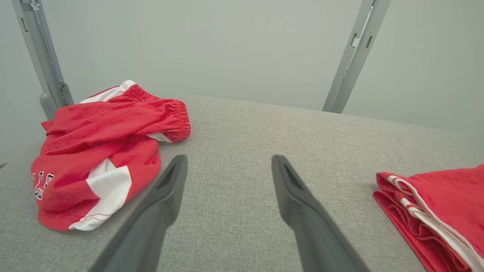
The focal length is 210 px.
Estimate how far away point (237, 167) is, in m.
0.264
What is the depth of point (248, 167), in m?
0.266
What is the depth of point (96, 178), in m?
0.194
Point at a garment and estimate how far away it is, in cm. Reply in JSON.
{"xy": [96, 163], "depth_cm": 21.9}
